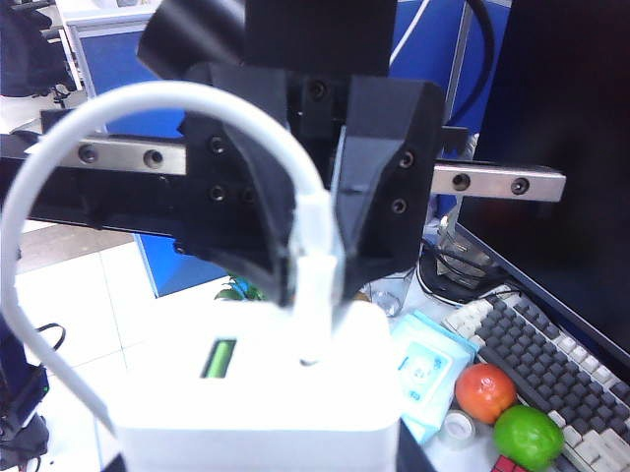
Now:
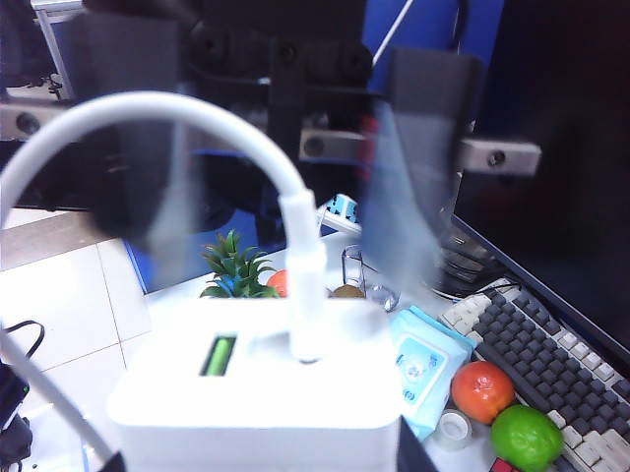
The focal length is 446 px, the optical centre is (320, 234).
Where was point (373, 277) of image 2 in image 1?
[379, 283]
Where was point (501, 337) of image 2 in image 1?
[503, 341]
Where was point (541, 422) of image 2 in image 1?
[543, 421]
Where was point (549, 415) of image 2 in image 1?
[550, 415]
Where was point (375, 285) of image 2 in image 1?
[380, 291]
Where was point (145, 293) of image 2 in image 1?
[156, 297]
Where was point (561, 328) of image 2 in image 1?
[560, 333]
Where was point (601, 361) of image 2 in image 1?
[599, 364]
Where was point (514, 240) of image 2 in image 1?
[515, 247]
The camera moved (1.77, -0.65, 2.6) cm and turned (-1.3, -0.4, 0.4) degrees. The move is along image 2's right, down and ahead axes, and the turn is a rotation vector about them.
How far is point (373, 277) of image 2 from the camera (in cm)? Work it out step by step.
Same point in image 1: (379, 283)
Lens distortion: small
With the camera's turn undone = (379, 283) rotated by (1.3, 0.4, -0.4) degrees = (382, 272)
Parallax in x = 382 - 373 = 9 px, too small to triangulate
Depth by eye: about 70.5 cm
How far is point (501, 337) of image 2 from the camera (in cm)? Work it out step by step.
Same point in image 1: (503, 341)
Lens distortion: small
With the camera's turn undone = (503, 341) rotated by (1.3, 0.4, -0.4) degrees = (506, 329)
Parallax in y = 329 - 337 = -8 px, too small to triangulate
Depth by eye: about 66.1 cm
